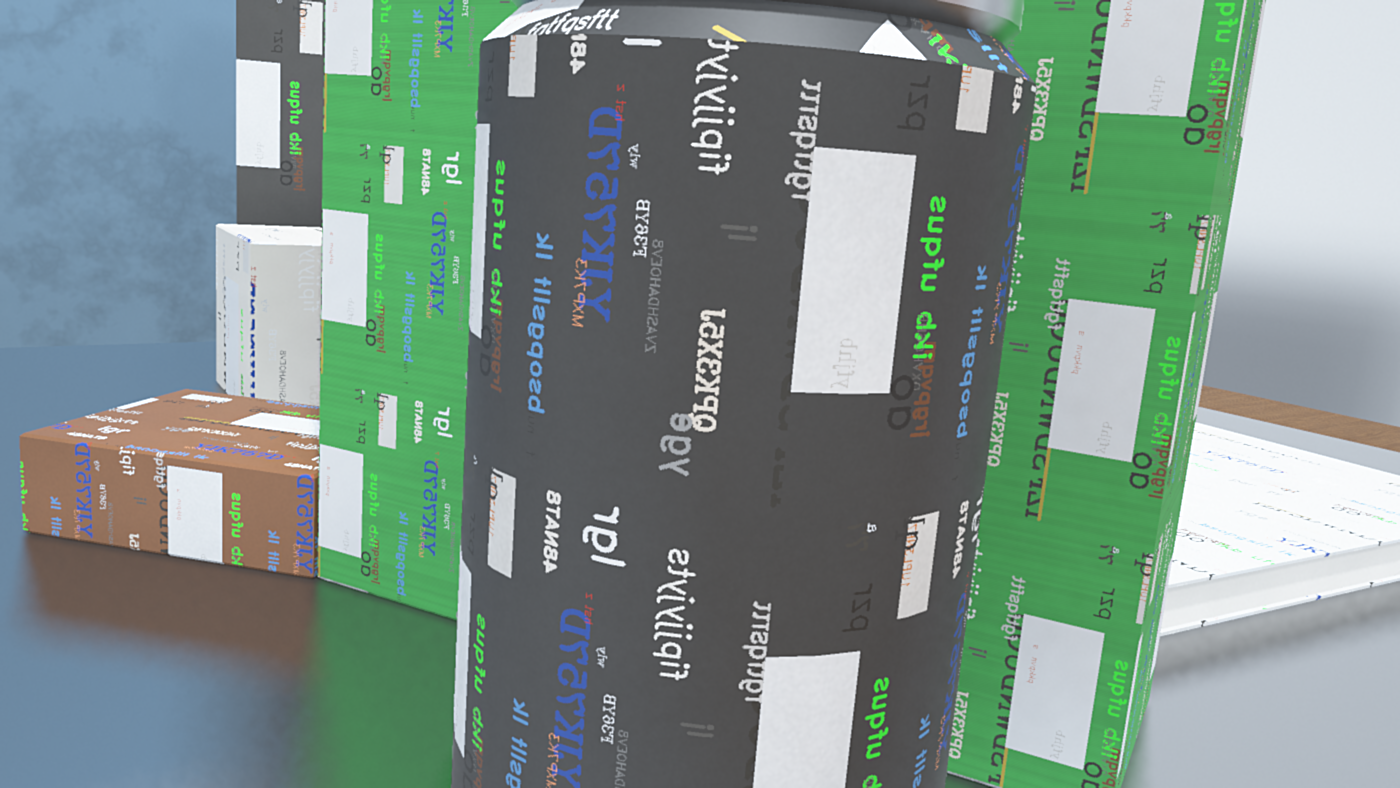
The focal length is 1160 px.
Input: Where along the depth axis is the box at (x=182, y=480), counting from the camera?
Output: 29.8 centimetres
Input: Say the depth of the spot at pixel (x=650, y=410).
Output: 13.4 centimetres
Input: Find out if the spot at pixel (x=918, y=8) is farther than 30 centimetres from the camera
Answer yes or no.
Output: no
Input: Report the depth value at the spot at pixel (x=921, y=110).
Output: 13.0 centimetres
